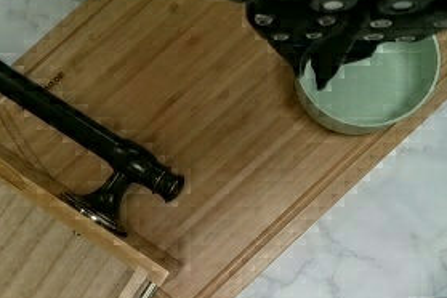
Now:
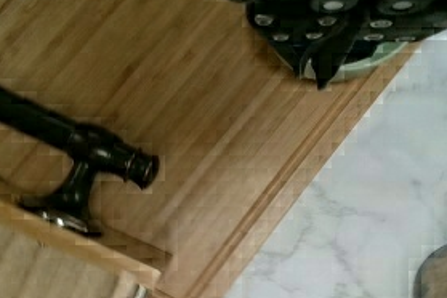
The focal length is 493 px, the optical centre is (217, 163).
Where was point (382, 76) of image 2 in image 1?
[396, 134]
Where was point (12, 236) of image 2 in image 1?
[51, 224]
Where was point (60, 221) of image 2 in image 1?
[93, 217]
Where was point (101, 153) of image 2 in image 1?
[137, 166]
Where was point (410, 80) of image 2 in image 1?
[423, 143]
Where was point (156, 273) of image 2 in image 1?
[166, 273]
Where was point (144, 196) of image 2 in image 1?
[168, 209]
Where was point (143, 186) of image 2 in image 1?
[168, 199]
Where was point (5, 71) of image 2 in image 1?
[67, 87]
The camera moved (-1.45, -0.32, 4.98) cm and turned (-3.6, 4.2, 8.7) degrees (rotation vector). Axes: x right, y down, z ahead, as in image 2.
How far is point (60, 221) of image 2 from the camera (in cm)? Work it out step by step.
In image 1: (93, 217)
Lens distortion: small
Without the rotation = (93, 217) rotated by (3.6, -4.2, -8.7) degrees = (62, 208)
Disparity in y = 208 - 221 = -13 px
Pixels from centre = 208 - 163 = 45 px
Depth = (focal length * move down - pixels from centre * move ahead) / disparity = (493 * (-0.32) - 45 * 4.98) / (-13) = (-157.76 - 224.1) / (-13) = -381.86 / (-13) = 29.4 cm
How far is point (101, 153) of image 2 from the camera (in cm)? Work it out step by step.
In image 1: (137, 166)
Lens distortion: small
Without the rotation = (137, 166) rotated by (3.6, -4.2, -8.7) degrees = (98, 150)
Disparity in x = 98 - 101 = -3 px, too small to triangulate
Depth: about 31.6 cm
